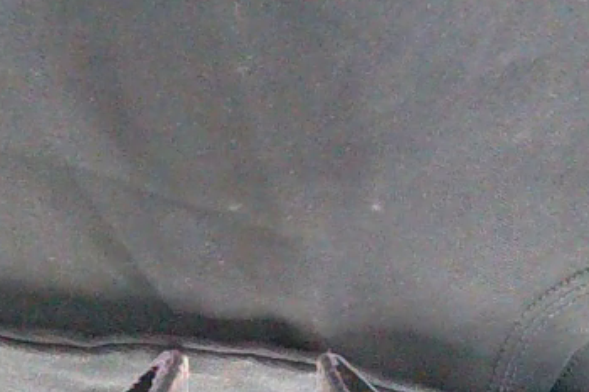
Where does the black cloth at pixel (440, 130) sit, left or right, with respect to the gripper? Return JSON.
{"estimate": "right"}
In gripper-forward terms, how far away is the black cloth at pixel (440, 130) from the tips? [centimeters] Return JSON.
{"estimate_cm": 2.9}
